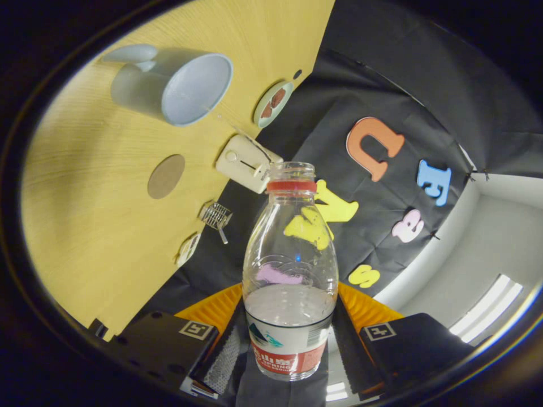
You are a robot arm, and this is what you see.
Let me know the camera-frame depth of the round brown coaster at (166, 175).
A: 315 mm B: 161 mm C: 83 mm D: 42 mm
A

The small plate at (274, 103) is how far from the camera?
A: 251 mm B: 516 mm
B

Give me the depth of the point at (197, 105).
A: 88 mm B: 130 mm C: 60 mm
B

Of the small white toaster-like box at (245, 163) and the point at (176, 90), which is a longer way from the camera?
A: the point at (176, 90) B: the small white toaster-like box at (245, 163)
B

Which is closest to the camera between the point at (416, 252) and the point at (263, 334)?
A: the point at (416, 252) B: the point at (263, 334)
B

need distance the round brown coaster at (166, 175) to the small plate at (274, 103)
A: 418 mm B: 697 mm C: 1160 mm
A

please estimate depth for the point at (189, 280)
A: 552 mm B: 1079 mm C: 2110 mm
B

